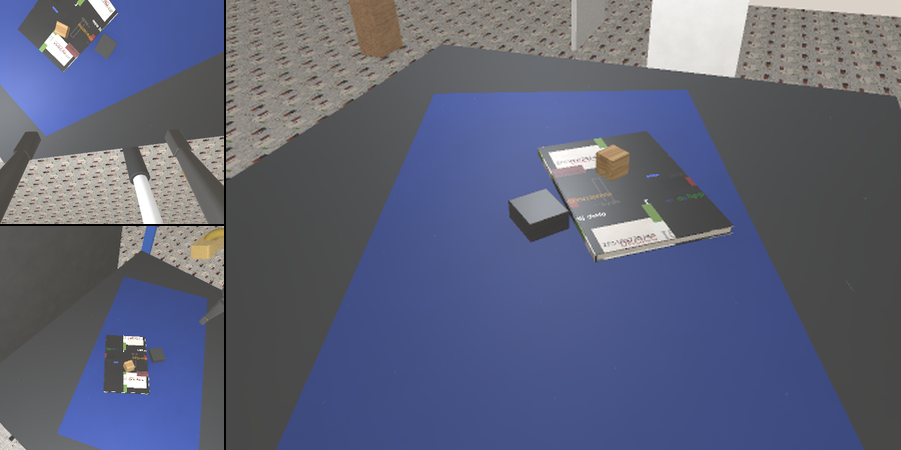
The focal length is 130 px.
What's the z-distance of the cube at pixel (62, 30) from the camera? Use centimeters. about 30.2 centimeters
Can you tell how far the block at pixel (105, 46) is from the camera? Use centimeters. about 33.7 centimeters
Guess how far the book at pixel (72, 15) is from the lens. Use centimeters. about 31.2 centimeters
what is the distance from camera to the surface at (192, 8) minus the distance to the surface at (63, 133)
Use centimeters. about -13.0 centimeters
